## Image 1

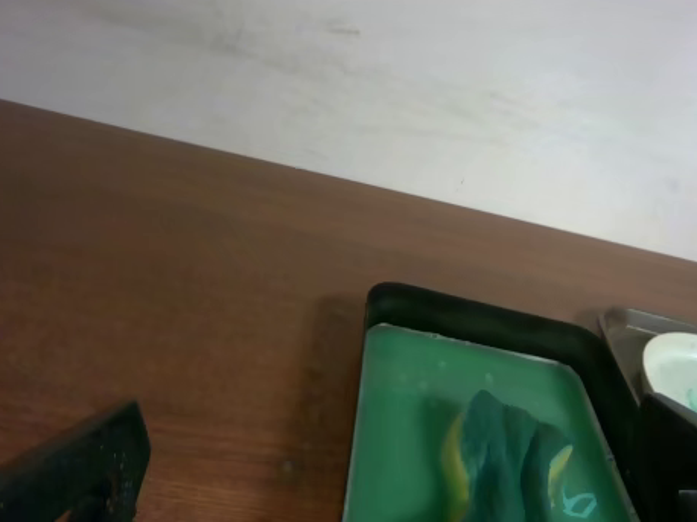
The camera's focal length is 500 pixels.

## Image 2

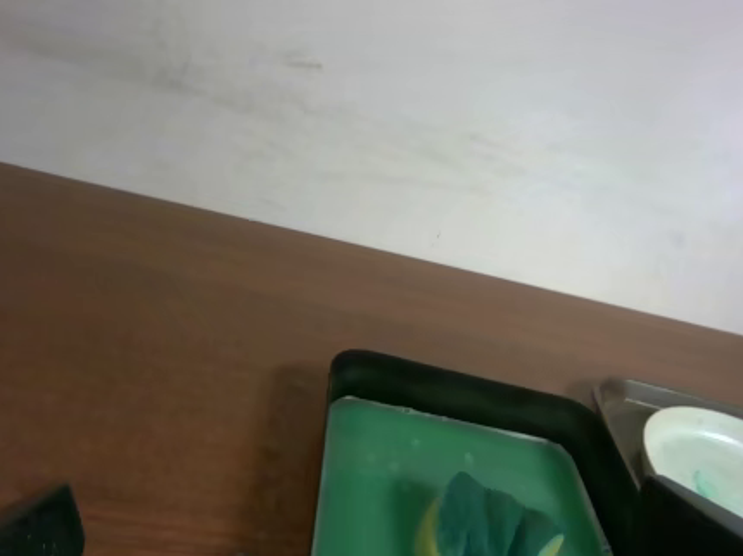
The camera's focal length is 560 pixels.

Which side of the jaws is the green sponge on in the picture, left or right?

right

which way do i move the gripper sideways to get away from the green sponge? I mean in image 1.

left

